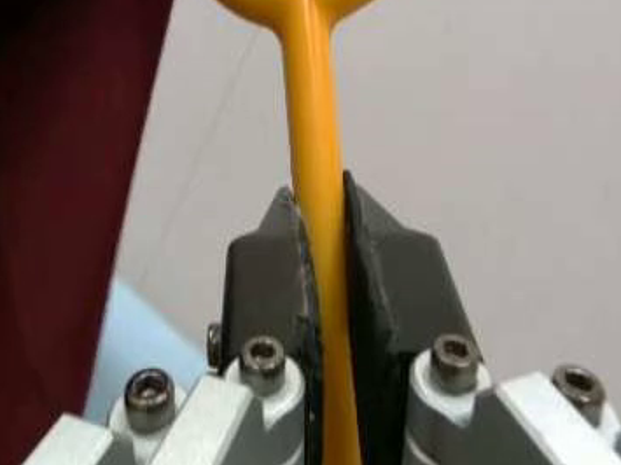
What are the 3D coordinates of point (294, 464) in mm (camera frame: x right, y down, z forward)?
(-3, 27, 88)

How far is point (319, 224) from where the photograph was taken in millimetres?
124

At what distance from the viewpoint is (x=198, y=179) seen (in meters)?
0.606

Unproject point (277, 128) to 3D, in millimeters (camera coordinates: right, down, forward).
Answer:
(-36, -84, 604)

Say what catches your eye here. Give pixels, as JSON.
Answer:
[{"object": "orange hanger stem", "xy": [308, 124]}]

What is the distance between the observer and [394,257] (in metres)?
0.109

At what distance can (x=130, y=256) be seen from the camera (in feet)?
2.026

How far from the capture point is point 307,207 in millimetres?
125

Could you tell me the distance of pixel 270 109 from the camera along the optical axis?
23.65 inches

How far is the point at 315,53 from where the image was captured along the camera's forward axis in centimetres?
12.9

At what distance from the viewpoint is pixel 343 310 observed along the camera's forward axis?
0.399ft
